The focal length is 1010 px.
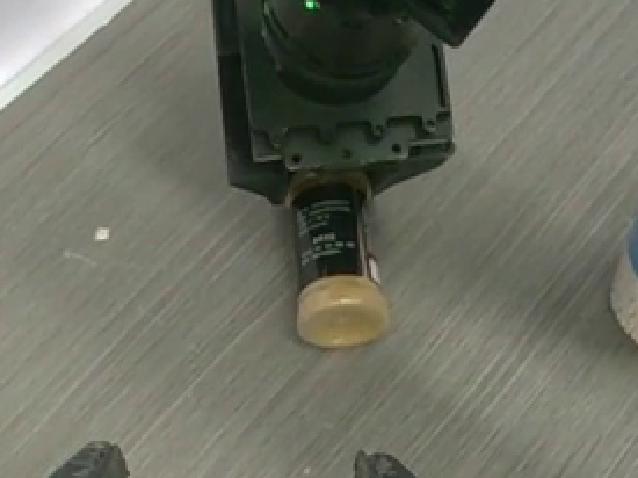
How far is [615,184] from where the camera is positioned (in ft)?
1.639

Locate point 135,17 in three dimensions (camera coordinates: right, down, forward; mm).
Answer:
(-106, -126, 585)

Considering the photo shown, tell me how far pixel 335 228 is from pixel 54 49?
236 mm

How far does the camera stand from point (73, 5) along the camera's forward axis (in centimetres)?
58.5

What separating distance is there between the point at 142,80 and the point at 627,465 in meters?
0.320

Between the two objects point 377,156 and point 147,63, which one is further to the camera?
point 147,63

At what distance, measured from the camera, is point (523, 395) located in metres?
0.437

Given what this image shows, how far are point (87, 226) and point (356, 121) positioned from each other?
0.551 feet

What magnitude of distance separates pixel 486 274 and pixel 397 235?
46mm

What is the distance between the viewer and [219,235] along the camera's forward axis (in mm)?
494

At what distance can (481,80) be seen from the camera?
54.2cm

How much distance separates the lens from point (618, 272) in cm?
44.3

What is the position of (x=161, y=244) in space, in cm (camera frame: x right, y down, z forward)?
(-7.8, 0.3, 49.2)

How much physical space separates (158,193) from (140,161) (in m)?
0.024

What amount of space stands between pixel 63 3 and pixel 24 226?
0.149m

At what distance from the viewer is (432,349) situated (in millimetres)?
452

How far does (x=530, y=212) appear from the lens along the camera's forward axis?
19.39 inches

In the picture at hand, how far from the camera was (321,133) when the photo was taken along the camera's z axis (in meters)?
0.401

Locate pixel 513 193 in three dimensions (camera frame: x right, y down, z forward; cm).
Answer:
(9.4, -2.1, 49.9)
